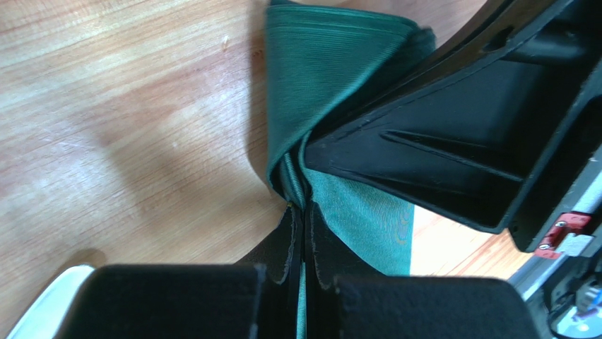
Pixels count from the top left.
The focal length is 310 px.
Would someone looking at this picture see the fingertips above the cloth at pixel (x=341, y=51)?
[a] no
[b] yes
a
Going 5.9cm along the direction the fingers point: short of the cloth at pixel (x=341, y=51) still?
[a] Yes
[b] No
b
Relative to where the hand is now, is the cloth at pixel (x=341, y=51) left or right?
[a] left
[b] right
b
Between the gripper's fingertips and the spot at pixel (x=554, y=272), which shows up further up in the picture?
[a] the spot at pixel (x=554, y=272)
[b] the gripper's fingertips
b
